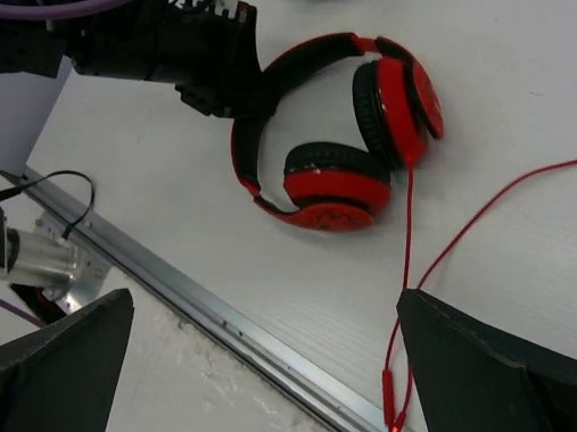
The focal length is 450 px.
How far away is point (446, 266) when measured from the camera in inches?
13.69

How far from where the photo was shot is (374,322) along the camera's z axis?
36.4 cm

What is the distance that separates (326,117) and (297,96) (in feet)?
0.157

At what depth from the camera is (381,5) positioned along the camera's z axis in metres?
0.450

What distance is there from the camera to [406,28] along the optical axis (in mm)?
428

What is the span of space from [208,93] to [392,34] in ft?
0.614

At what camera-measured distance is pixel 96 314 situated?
0.118 meters

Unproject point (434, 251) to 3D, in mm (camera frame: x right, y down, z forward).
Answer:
(114, 28, 356)

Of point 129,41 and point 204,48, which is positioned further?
point 204,48

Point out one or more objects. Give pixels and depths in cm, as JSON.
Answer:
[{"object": "metal rail", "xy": [241, 321], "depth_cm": 42.8}]

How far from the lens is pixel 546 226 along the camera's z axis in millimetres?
322

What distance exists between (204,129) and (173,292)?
0.196m

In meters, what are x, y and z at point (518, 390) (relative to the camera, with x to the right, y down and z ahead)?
(0.041, 0.031, 0.080)

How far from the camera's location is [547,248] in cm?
31.7

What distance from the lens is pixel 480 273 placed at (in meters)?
0.334

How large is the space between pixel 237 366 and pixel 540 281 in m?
0.261

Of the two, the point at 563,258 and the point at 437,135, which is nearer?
the point at 563,258

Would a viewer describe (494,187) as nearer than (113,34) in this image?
No
